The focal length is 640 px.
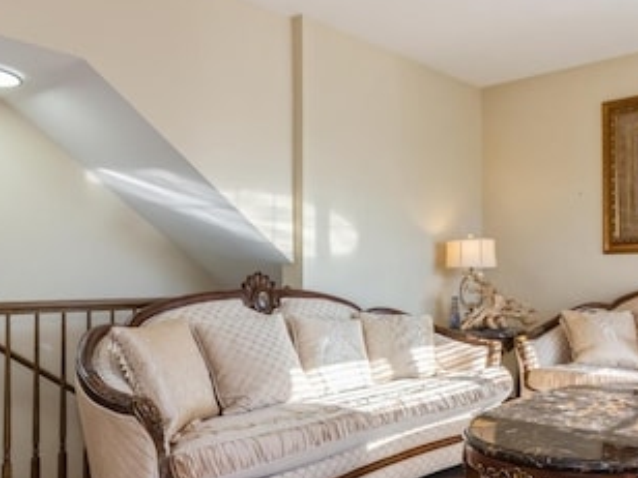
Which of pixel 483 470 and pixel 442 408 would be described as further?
pixel 442 408

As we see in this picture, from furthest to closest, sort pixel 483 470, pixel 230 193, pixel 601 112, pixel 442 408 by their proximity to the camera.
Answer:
pixel 601 112 > pixel 230 193 > pixel 442 408 > pixel 483 470

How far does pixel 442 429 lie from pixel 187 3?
2.54 m

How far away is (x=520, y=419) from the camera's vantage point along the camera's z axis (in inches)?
90.2

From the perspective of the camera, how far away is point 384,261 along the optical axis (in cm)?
438

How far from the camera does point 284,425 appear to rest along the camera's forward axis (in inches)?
99.1

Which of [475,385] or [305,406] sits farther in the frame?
[475,385]

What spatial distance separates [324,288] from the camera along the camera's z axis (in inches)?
157

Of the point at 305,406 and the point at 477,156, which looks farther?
the point at 477,156

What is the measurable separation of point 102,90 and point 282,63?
3.52 feet

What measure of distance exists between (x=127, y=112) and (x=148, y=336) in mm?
1227

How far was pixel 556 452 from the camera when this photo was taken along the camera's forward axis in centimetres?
189

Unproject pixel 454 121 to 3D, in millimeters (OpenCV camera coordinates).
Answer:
(1077, -922, 5013)

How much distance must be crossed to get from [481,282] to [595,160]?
4.03 feet

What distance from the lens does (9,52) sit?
3.18 meters

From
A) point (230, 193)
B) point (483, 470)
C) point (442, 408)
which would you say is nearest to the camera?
point (483, 470)

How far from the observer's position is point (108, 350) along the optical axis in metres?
2.74

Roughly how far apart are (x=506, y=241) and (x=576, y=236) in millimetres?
613

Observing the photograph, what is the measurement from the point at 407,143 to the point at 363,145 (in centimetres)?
47

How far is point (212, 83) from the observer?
365 cm

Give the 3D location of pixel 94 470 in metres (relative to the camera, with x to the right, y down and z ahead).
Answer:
(-0.79, 0.85, 2.45)

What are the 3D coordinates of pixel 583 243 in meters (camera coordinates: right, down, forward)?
(1.95, 0.03, 4.51)

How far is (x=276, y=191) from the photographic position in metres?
3.88
